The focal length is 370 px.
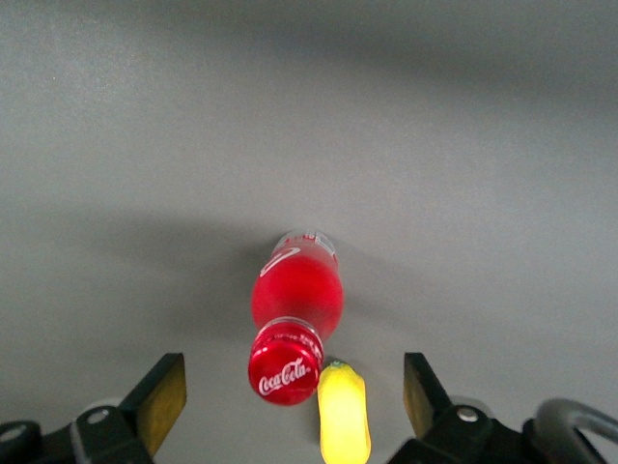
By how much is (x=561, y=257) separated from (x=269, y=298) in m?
0.258

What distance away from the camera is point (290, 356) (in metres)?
0.123

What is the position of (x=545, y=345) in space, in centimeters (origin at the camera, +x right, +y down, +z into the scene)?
(19.7, 9.6, 31.3)

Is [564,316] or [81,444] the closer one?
[81,444]

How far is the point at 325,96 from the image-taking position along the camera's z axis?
28.1 cm

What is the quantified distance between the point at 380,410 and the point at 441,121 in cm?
24.5

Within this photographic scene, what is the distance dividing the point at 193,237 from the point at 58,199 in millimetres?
111

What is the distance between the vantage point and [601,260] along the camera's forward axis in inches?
11.90

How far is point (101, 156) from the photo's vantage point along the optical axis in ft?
0.942

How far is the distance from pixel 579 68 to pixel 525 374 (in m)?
0.250

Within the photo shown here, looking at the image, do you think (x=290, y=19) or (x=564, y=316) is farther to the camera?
(x=564, y=316)

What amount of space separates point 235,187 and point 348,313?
137 mm

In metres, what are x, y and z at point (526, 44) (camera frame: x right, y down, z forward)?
(0.161, -0.141, 0.277)

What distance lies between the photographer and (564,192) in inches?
11.56

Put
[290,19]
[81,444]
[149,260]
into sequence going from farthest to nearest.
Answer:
1. [149,260]
2. [290,19]
3. [81,444]

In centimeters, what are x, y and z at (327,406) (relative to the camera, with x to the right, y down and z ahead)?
(1.1, 13.1, 27.9)

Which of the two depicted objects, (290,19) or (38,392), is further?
(38,392)

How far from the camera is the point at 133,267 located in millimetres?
300

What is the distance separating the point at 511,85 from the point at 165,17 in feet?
0.868

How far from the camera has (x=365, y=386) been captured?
12.44 inches

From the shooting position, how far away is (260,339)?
129 millimetres

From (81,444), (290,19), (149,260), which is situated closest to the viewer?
(81,444)

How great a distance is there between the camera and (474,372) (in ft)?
1.036
